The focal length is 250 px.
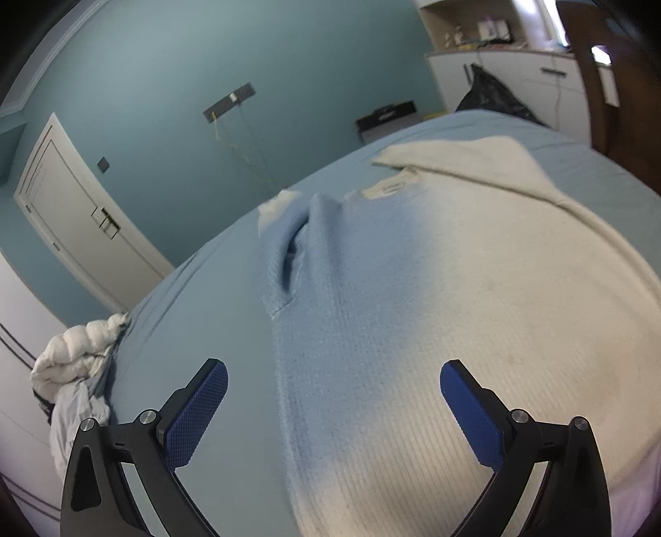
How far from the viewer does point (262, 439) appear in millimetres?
280

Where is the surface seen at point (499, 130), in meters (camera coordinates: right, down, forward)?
(0.480, -0.451, 0.525)

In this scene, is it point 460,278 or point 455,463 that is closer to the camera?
point 455,463

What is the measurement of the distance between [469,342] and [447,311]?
5.1cm

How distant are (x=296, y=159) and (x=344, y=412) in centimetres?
156.2

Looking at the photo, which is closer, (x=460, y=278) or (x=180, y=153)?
(x=460, y=278)

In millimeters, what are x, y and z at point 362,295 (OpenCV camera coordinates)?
(39, 15, 358)

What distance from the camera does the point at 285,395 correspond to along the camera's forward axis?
29.7 cm

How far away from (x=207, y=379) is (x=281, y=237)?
436 millimetres

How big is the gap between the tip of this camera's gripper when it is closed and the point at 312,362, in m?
0.201

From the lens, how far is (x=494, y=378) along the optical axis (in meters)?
0.211

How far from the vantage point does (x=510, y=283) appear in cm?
26.7

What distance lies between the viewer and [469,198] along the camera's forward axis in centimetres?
39.4

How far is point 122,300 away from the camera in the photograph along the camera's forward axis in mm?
1584

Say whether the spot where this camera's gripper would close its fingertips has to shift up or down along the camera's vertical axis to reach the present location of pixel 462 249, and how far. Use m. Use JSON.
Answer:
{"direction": "up", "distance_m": 0.086}

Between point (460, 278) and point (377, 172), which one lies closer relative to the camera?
point (460, 278)

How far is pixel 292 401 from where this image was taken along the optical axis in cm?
28.8

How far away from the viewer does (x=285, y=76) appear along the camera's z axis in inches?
44.51

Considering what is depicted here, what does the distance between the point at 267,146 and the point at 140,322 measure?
123.6 cm

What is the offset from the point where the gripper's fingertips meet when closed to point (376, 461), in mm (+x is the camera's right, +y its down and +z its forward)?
(42, 143, 79)

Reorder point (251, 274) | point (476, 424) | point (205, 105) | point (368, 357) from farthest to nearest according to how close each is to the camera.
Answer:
point (205, 105), point (251, 274), point (368, 357), point (476, 424)

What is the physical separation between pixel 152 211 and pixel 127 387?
1.365 m

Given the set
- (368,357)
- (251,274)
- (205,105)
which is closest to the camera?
(368,357)

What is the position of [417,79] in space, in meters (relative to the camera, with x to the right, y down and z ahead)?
(0.578, -1.438, 1.284)

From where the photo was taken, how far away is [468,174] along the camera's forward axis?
0.417m

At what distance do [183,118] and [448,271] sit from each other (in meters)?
1.660

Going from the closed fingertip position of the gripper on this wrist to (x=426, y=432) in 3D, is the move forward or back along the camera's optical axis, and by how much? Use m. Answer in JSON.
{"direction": "forward", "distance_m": 0.079}
